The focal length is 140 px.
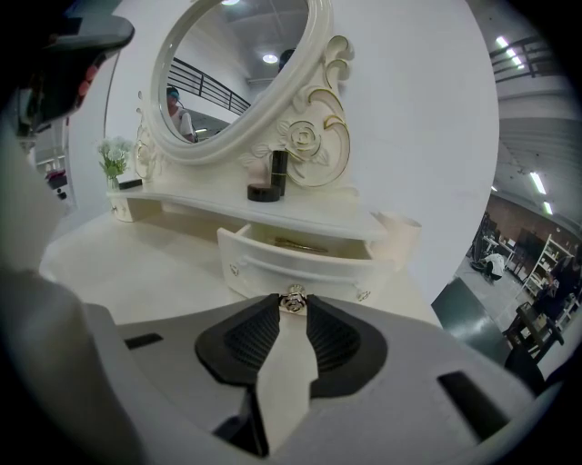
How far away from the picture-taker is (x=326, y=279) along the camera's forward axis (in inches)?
4.43

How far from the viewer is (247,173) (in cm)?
21.9

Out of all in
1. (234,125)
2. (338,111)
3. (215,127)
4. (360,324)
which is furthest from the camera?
(215,127)

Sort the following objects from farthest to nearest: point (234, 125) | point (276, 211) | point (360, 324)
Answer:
1. point (234, 125)
2. point (276, 211)
3. point (360, 324)

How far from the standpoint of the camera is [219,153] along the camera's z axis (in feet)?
0.771

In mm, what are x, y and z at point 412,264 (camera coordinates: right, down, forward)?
(262, 80, 241)

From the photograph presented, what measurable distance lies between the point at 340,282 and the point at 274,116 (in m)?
0.273

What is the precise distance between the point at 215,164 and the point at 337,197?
0.872 ft

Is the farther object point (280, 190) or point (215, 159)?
point (215, 159)

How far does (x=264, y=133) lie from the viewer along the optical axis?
21.8 cm

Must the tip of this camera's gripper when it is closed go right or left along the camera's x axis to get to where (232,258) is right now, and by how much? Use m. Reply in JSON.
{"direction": "left", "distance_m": 0.054}

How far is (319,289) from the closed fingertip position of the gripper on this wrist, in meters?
0.032

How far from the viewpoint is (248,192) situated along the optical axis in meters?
0.186

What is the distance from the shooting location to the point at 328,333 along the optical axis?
7.5 centimetres

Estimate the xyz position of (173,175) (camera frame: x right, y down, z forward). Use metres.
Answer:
(-0.337, -0.149, 0.291)

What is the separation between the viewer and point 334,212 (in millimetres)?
178

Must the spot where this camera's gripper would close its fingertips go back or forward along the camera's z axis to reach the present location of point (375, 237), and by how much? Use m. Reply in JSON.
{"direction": "forward", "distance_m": 0.031}

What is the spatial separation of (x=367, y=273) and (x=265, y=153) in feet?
0.828

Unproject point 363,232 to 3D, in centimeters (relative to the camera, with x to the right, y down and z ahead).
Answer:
(7.3, 0.3, 13.6)

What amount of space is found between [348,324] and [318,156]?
9.57 inches

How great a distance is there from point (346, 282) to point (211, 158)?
324 millimetres

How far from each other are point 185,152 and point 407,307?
517 millimetres

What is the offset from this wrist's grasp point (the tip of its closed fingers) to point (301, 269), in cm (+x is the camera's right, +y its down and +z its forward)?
(1.3, -1.9, 0.6)

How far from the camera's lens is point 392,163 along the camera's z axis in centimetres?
21.5

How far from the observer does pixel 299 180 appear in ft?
0.805

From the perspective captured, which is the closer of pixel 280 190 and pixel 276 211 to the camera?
pixel 276 211

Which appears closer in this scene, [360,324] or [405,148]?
[360,324]
